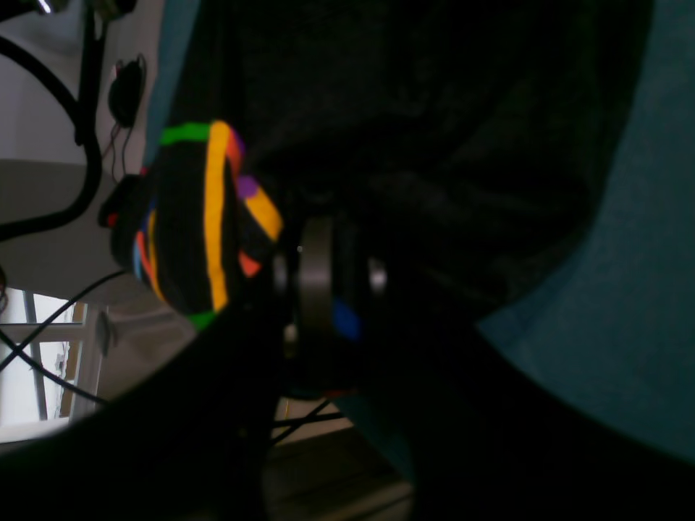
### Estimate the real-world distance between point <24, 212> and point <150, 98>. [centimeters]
86.0 centimeters

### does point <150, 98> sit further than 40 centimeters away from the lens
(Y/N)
Y

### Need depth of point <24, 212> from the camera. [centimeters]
112.3 centimeters

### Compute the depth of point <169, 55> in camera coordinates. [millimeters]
475 millimeters

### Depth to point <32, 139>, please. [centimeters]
136.1 centimeters

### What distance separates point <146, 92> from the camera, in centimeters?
60.1 centimeters

